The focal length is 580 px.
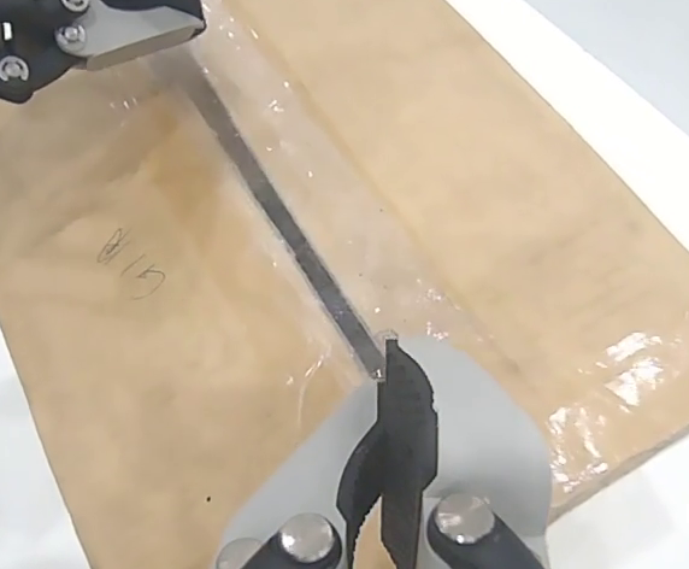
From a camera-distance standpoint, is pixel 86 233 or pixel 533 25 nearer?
pixel 86 233

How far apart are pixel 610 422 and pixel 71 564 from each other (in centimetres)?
34.6

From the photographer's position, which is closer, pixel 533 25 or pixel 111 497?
pixel 111 497

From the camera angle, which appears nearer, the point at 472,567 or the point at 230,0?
the point at 472,567

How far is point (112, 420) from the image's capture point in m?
0.223

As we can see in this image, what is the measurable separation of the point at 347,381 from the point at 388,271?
4.6cm

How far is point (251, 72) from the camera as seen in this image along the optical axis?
28.5 centimetres

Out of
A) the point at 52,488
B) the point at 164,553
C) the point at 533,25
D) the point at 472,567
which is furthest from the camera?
the point at 533,25

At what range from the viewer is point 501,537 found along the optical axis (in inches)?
3.05

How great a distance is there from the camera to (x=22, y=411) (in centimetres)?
42.0

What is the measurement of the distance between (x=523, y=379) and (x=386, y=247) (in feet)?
0.244

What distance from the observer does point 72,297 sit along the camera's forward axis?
0.251 meters

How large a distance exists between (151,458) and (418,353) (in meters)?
0.143

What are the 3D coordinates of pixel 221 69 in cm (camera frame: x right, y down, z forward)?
(-5.6, -9.8, 28.8)

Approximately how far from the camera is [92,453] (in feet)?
0.721

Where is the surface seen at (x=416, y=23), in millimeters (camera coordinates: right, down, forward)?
(33, -122, 289)

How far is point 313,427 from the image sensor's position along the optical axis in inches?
7.92

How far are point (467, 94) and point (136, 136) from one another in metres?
0.147

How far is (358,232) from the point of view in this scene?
0.774ft

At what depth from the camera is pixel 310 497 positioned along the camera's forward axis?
3.66 inches

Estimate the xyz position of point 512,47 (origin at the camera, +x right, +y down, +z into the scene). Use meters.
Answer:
(0.138, -0.196, 0.499)

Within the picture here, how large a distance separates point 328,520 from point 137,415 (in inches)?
6.03

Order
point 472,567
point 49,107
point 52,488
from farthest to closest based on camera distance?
point 52,488, point 49,107, point 472,567
